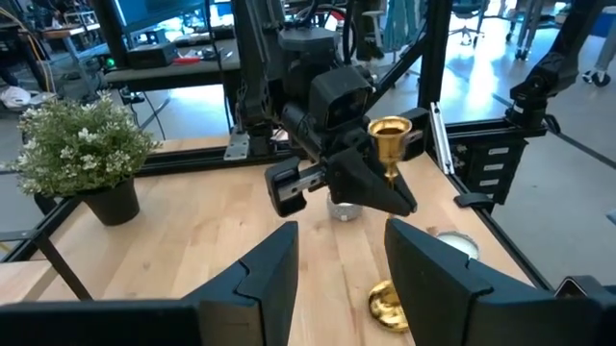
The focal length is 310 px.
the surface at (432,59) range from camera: 60.7 cm.
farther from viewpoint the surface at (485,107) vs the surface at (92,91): The surface at (92,91).
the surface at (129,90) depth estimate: 95.6 cm.
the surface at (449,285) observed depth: 6.5 cm.
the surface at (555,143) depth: 248.7 cm.
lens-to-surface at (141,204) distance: 60.0 cm.
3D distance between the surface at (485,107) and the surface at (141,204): 312.2 cm.
